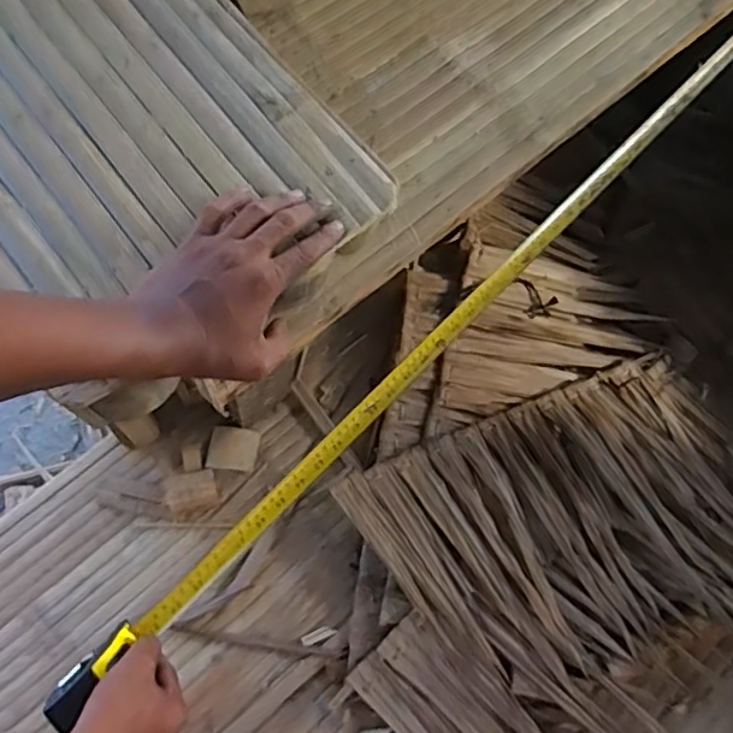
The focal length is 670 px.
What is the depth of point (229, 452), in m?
1.140
